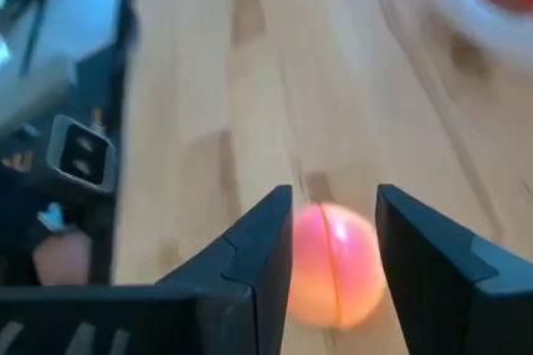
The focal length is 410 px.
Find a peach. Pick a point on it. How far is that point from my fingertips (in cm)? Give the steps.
Where the fingertips would meet: pixel (338, 202), depth ≈ 10.9 cm
Peach: pixel (333, 268), depth ≈ 16.1 cm
Forward = object depth - fingertip depth = 16.1 - 10.9 = 5.2 cm
Right of the fingertips ≈ 0.3 cm
Down from the fingertips ≈ 3.5 cm
Straight-line distance = sqrt(forward^2 + right^2 + down^2) = sqrt(5.2^2 + 0.3^2 + 3.5^2) = 6.3 cm
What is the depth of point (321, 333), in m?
0.193
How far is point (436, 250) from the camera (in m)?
0.069
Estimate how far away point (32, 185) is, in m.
0.246
